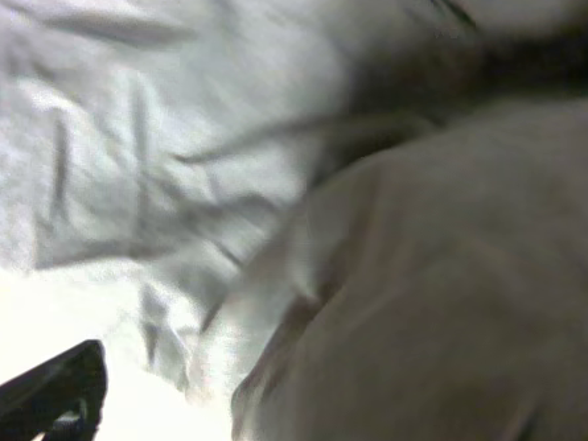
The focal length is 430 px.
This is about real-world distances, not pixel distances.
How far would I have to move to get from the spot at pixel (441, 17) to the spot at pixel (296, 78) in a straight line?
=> 55 mm
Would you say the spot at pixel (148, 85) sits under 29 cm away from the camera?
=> yes
